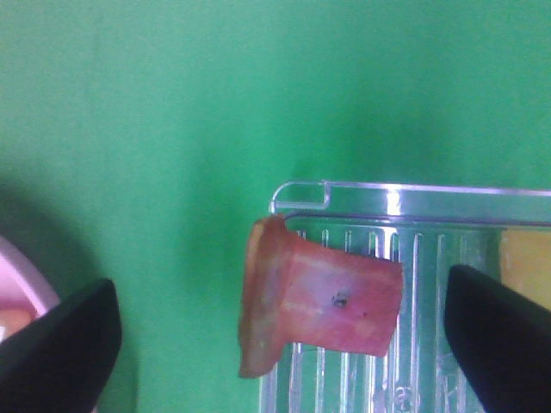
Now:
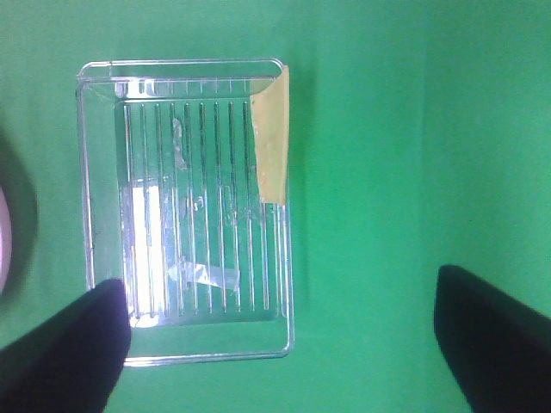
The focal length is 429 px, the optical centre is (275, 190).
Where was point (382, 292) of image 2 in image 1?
out of view
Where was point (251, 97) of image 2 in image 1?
[504, 234]
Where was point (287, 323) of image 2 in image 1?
out of view
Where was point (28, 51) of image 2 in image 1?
[162, 137]
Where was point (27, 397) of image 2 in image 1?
on the gripper
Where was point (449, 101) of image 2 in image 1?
out of view
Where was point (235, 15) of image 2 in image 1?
[482, 105]
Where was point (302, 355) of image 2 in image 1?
out of view
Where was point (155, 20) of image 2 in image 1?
[361, 104]
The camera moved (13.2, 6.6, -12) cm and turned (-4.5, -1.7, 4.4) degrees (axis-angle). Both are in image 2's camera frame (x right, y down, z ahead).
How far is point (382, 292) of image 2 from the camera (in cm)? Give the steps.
In image 1: out of view, so can't triangulate
Estimated depth ≈ 34.0 cm
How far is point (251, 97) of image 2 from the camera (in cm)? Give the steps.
In image 1: (504, 234)
Lens distortion: small
Corrected for the turn = (504, 234) rotated by (4.5, 1.7, -4.4) degrees = (521, 182)
Shift in x = 521 - 251 = 270 px
Pixels from centre = 521 - 275 = 246 px
Depth = (focal length · move right - pixels from centre · move ahead) / shift = (429 · 13.2 - 246 · (-12)) / 270 = (5662.8 - (-2952)) / 270 = 8614.8 / 270 = 31.9 cm
